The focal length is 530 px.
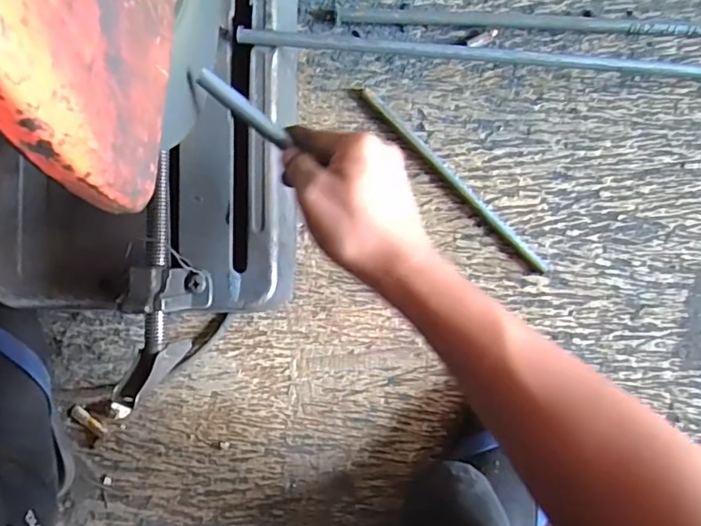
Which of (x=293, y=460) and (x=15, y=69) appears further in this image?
(x=293, y=460)

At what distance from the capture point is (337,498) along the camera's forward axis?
1.727 ft

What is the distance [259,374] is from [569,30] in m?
0.459

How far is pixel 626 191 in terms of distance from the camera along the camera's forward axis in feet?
1.712

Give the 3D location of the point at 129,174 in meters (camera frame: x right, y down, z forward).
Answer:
(-0.091, -0.036, 0.220)

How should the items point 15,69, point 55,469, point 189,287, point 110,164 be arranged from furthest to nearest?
point 55,469
point 189,287
point 110,164
point 15,69

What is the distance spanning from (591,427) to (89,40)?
0.250 meters

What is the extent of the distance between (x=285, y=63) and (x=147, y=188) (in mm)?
298

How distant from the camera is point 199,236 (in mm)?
459

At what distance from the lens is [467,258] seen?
1.723 ft

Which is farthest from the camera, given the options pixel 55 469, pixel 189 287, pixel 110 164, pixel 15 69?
pixel 55 469

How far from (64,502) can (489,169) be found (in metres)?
0.532

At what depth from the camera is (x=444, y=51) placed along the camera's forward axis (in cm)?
47.0

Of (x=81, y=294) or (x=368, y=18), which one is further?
(x=368, y=18)

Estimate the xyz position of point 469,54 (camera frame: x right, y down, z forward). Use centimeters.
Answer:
(10.5, -18.5, 47.2)

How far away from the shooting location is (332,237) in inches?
11.89

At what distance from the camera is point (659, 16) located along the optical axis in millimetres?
519

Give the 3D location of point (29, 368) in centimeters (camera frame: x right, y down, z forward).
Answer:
(-29.3, 9.7, 49.0)

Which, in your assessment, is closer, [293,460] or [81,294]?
[81,294]

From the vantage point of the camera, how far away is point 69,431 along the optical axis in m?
0.528

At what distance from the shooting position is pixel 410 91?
53.0cm

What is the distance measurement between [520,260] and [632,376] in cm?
15.6

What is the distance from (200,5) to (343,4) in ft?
0.680
